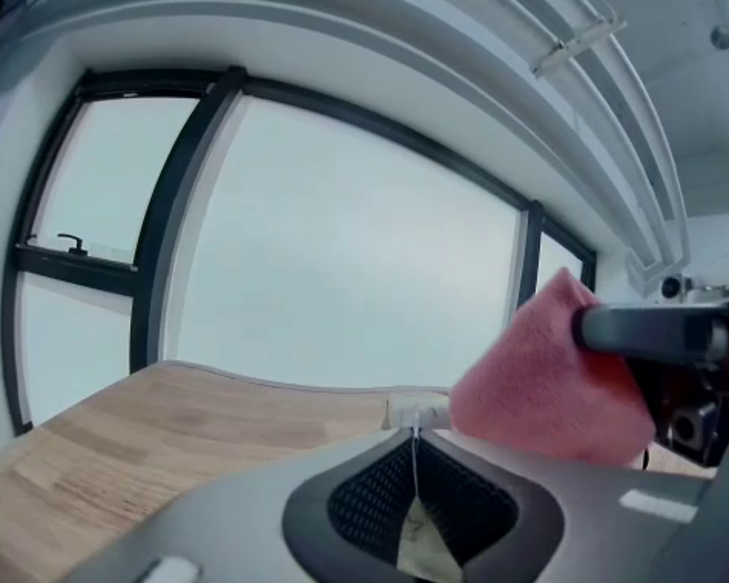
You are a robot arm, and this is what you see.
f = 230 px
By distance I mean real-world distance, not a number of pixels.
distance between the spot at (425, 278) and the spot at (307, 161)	70.1 cm
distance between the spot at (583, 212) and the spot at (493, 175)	62.9 cm
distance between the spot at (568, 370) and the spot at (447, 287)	100.6 cm
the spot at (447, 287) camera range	104.4 cm
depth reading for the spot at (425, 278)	101.7 cm
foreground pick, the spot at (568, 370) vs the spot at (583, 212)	the spot at (568, 370)
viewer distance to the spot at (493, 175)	104.2 cm
